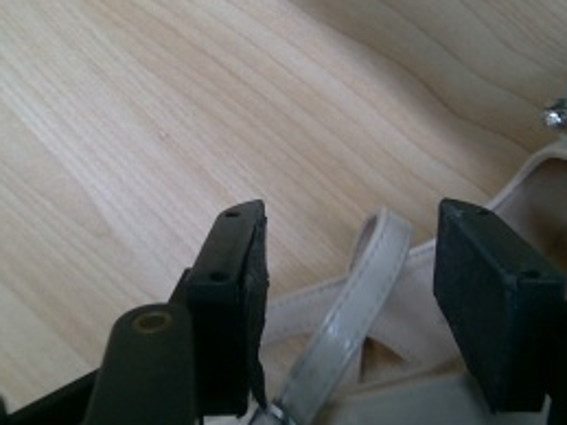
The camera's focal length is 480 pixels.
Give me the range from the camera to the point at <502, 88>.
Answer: 148 millimetres.
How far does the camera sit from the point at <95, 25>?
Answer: 163 millimetres.
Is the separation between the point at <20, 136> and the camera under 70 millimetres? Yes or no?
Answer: No.
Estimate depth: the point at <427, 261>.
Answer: 147 millimetres.
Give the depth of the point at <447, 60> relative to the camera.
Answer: 150 millimetres.
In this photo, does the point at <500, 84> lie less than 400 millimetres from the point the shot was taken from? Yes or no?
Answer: Yes.
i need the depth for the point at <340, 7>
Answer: 153 millimetres.
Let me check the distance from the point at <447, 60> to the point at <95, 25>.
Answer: 118 millimetres.
